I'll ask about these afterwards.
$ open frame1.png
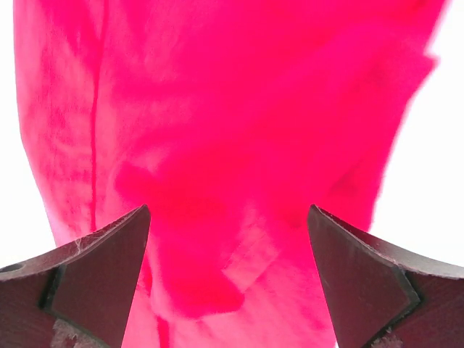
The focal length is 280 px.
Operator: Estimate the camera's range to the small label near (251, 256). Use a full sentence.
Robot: The range from the camera to the small label near (251, 256) is 18.0cm.
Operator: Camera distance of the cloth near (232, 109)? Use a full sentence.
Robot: From the viewpoint of this photo, the cloth near (232, 109) is 15.5cm away.
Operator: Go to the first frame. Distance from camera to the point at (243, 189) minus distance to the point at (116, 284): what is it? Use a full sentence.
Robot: The range offset of the point at (243, 189) beyond the point at (116, 284) is 5.9cm.
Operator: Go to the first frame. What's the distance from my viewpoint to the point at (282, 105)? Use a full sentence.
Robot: By my estimate, the point at (282, 105) is 15.0cm from the camera.
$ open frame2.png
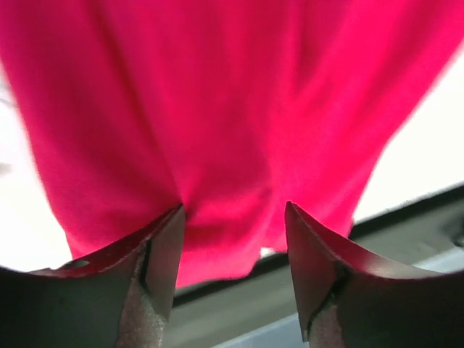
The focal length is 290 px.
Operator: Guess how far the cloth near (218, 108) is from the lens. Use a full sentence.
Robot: Relative to the camera, the cloth near (218, 108) sits at a depth of 12.1cm.
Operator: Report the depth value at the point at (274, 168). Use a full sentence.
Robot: Along the camera's viewing axis, the point at (274, 168) is 14.9cm out.
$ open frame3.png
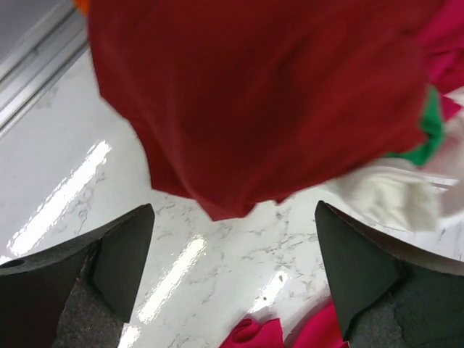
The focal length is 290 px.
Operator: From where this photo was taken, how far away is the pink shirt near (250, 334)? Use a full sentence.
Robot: The pink shirt near (250, 334) lies at roughly 35.2cm from the camera.
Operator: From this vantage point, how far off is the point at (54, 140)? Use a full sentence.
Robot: From where the picture was taken, the point at (54, 140) is about 28.1cm away.
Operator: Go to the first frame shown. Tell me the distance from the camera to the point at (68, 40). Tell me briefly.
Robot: The camera is separated from the point at (68, 40) by 17.5cm.
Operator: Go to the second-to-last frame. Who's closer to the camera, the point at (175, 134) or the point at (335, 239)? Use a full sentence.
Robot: Of the point at (175, 134) and the point at (335, 239), the one in front from the camera's view is the point at (335, 239).
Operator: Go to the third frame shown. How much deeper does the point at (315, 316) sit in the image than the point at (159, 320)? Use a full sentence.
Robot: The range offset of the point at (315, 316) beyond the point at (159, 320) is 6.2cm.
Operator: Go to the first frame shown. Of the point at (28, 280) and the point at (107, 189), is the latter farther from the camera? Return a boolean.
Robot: True
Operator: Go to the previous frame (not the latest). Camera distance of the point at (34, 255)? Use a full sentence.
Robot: The point at (34, 255) has a depth from the camera of 15.2cm.
